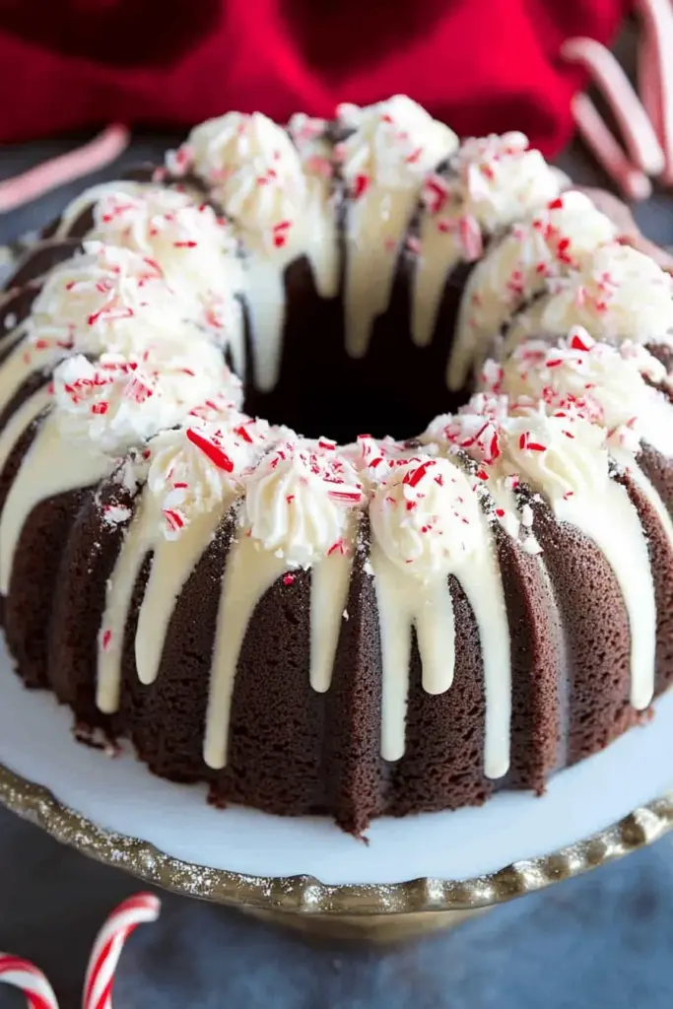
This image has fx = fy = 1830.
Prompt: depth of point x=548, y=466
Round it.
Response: Around 59cm.

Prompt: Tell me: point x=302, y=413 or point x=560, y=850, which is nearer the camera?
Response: It looks like point x=560, y=850 is nearer.

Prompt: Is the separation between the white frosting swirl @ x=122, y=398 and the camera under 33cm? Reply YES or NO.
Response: NO

